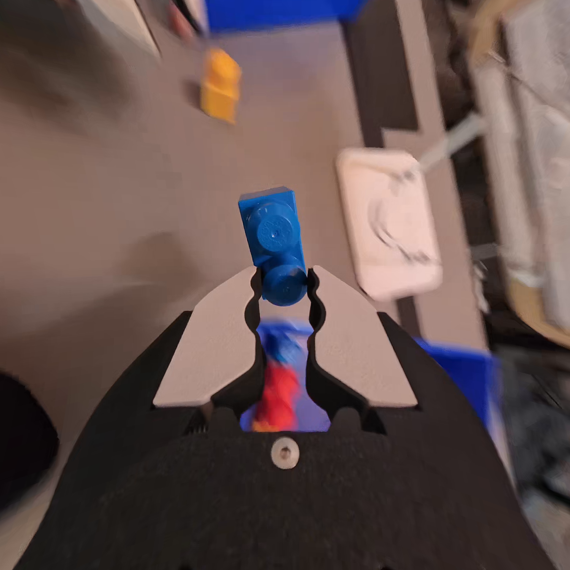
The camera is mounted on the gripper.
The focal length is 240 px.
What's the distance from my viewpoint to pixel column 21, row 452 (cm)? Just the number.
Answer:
19.8
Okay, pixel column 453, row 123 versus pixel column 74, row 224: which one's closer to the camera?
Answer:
pixel column 74, row 224
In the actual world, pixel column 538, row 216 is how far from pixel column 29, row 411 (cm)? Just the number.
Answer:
47.4
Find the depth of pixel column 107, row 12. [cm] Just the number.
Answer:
13.8
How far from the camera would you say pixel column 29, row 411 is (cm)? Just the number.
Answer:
20.7
